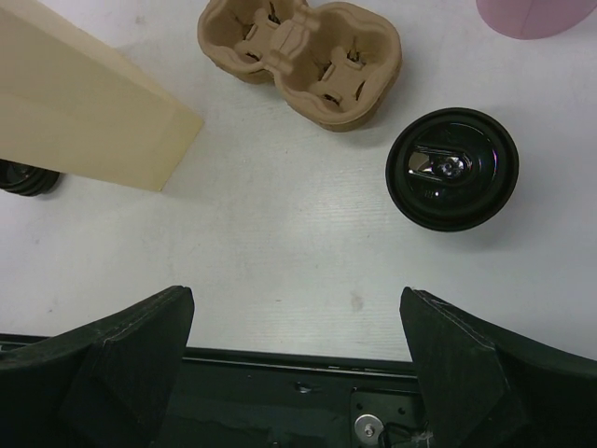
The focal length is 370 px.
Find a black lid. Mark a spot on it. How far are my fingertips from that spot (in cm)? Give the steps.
Where the fingertips would meet: pixel (289, 269), depth ~ 14.9 cm
Black lid: pixel (452, 162), depth ~ 24.8 cm
Ahead = object depth - fingertip depth = 24.8 - 14.9 = 9.9 cm
Right of the fingertips ~ 10.9 cm
Down from the fingertips ~ -5.9 cm
Distance = sqrt(ahead**2 + right**2 + down**2) = sqrt(9.9**2 + 10.9**2 + (-5.9)**2) = 15.9 cm
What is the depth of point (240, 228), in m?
0.43
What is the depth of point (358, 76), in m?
0.36
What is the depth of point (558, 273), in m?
0.32
